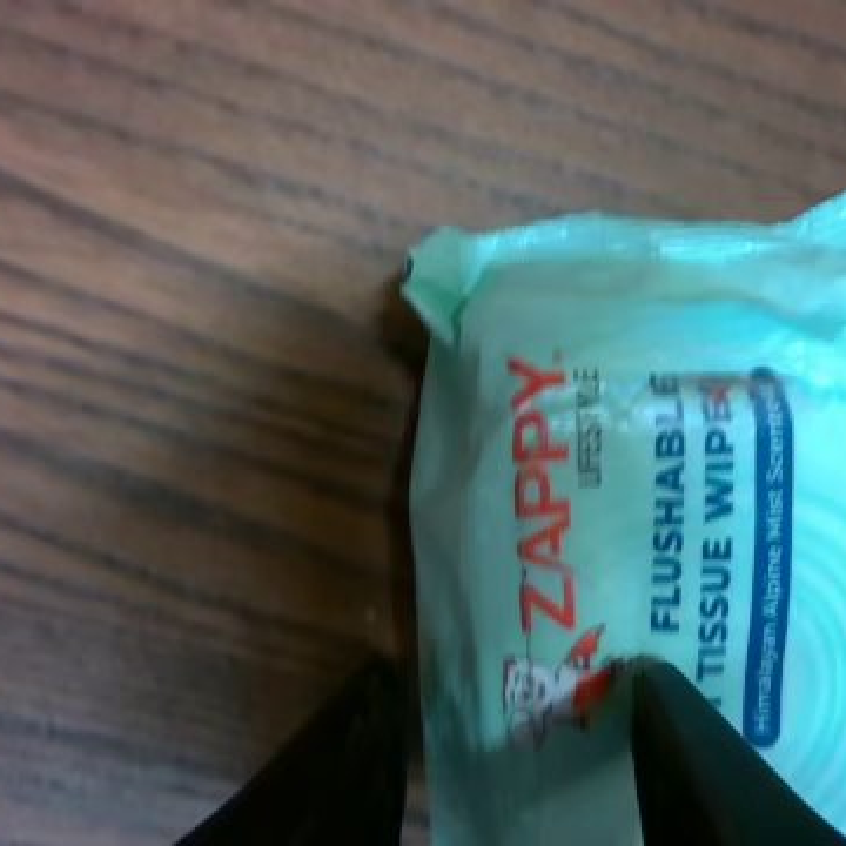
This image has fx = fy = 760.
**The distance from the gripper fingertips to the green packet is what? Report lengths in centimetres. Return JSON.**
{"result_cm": 3.7}

